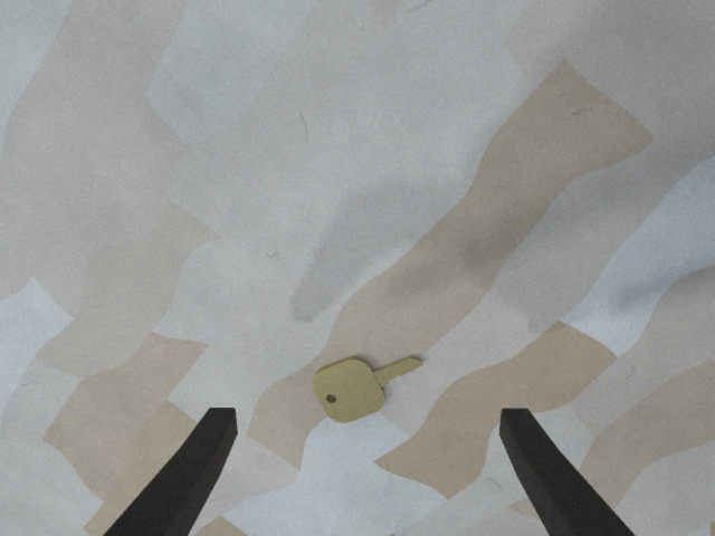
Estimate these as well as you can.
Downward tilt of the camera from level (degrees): 72
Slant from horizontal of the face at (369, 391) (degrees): 0
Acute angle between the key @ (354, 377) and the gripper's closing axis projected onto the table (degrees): 26
